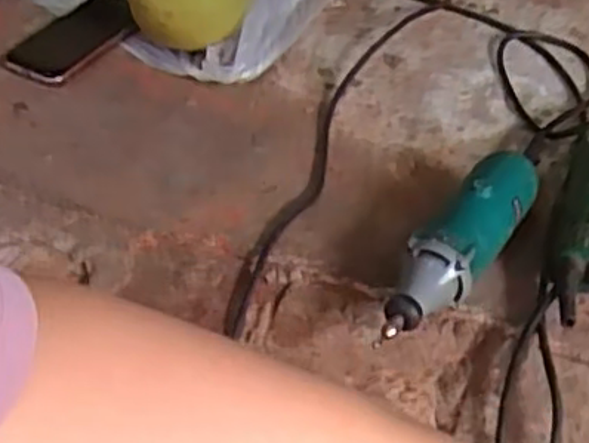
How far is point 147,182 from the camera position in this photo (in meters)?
0.704

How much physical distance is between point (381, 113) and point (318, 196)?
137mm

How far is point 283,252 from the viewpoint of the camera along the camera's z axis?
64.7 centimetres

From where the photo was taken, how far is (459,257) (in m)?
0.577

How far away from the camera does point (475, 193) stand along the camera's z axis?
628mm

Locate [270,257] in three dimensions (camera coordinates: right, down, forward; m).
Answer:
(-0.018, 0.026, 0.645)

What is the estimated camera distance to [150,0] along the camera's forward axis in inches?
30.48

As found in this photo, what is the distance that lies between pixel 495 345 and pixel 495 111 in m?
0.301

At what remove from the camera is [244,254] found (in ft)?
2.126

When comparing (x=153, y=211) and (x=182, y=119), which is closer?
(x=153, y=211)

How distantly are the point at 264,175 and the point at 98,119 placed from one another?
164 millimetres

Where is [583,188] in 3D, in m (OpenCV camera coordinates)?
(0.223, -0.025, 0.669)

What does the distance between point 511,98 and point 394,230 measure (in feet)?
0.837

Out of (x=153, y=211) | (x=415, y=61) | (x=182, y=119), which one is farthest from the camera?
(x=415, y=61)

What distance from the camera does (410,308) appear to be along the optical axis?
55.6cm

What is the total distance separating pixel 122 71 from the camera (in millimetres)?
824

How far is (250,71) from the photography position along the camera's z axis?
0.815 m

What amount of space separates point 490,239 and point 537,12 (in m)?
0.423

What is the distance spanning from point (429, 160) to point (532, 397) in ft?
0.864

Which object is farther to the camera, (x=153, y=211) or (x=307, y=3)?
(x=307, y=3)

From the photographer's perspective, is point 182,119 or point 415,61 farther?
point 415,61

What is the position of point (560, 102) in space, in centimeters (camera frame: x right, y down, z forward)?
(25.3, -11.3, 82.5)

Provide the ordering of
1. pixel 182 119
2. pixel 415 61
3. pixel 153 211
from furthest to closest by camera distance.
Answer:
pixel 415 61
pixel 182 119
pixel 153 211
